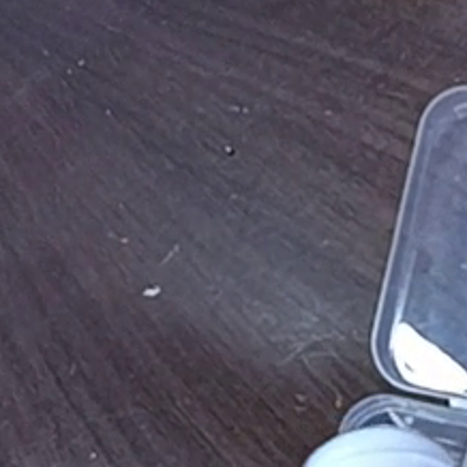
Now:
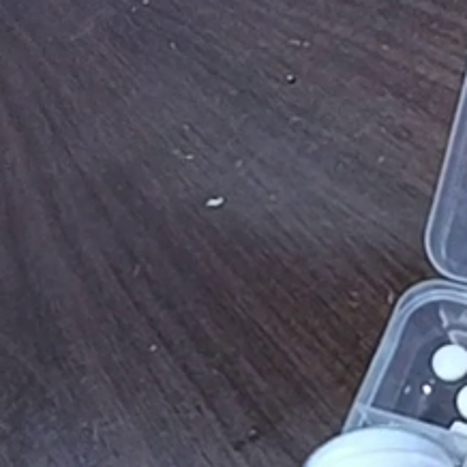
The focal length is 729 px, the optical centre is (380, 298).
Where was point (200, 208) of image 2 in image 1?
[136, 299]
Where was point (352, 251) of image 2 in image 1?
[297, 349]
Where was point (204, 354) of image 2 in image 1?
[145, 464]
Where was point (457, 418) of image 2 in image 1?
out of view
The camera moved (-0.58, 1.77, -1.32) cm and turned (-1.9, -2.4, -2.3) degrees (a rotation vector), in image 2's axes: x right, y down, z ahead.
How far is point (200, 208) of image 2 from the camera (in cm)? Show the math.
Match in image 1: (136, 299)
Lens distortion: too large to triangulate
Estimated depth: about 20.8 cm
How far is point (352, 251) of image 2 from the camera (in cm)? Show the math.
Match in image 1: (297, 349)
Lens distortion: small
Without the rotation = (297, 349) rotated by (1.9, 2.4, 2.3) degrees = (326, 322)
Shift in y = 322 - 251 = 71 px
Pixels from centre = 322 - 298 = 24 px
Depth = (focal length * move down - pixels from centre * move ahead) / shift = (729 * 1.77 - 24 * (-1.32)) / 71 = (1290.33 - (-31.68)) / 71 = 1322.01 / 71 = 18.6 cm
